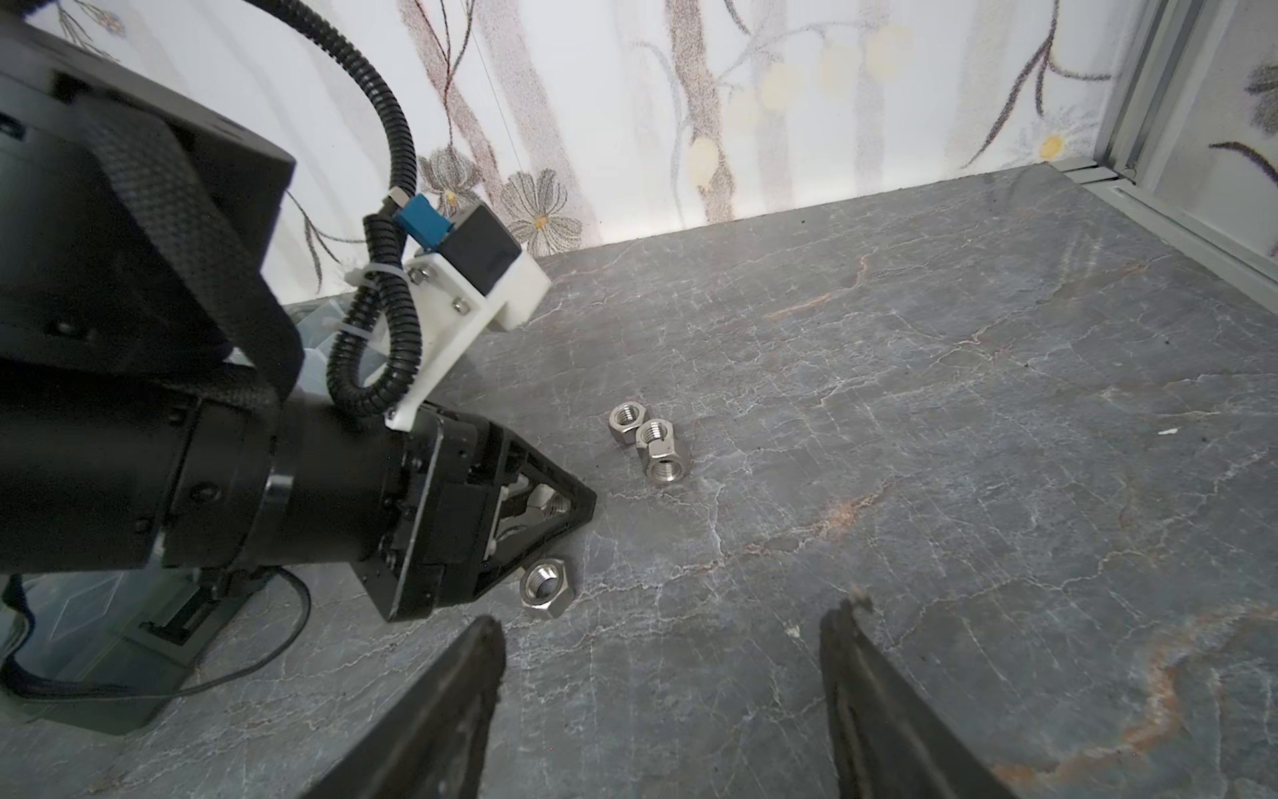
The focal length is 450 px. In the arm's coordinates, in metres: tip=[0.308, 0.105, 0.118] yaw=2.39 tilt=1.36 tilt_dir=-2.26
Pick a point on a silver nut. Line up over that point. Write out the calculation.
Silver nut: pixel (548, 594)
Where the gripper would land: (729, 787)
Error right in the image ≈ -0.084 m
Error up in the image ≈ 0.075 m
Image right, in the arm's axes = (cos(yaw), sin(yaw)) = (cos(2.39), sin(2.39)) = (-0.731, 0.683)
Image up, in the arm's axes = (-sin(yaw), cos(yaw)) = (-0.683, -0.731)
Move = error right * image right + error up * image up = -0.084 * (-0.731, 0.683) + 0.075 * (-0.683, -0.731) = (0.010, -0.112) m
New position = tip + move = (0.308, 0.105) + (0.010, -0.112) = (0.318, -0.007) m
Length of the move = sqrt(0.010^2 + (-0.112)^2) = 0.112 m
Lined up already (within 0.02 m)? 0.112 >= 0.02, so no
